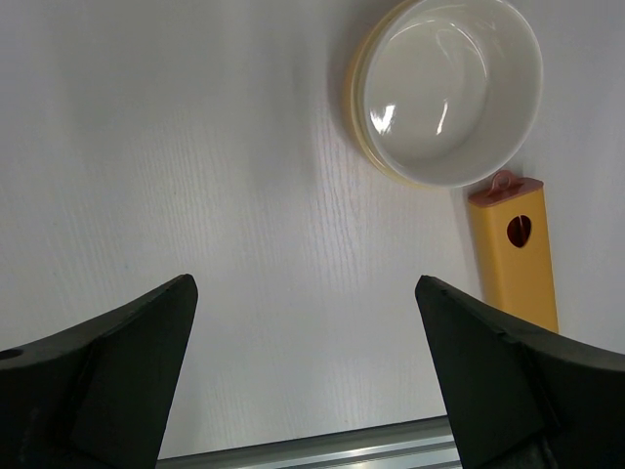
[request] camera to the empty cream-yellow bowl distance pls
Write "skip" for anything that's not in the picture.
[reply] approx. 27.1 cm
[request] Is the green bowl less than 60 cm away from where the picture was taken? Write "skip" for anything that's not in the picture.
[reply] skip
